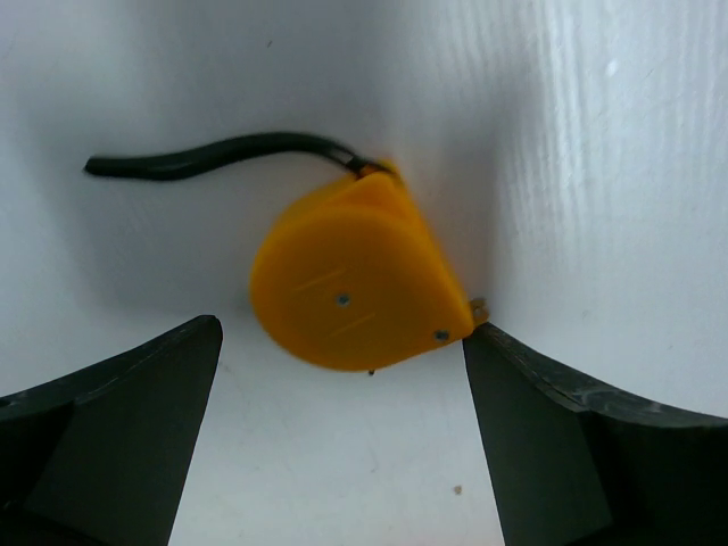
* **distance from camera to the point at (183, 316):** 15.7 centimeters
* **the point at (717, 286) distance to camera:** 13.5 centimeters
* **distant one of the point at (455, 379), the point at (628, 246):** the point at (455, 379)
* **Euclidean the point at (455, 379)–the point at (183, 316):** 10.0 centimeters
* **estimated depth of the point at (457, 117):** 11.5 centimeters
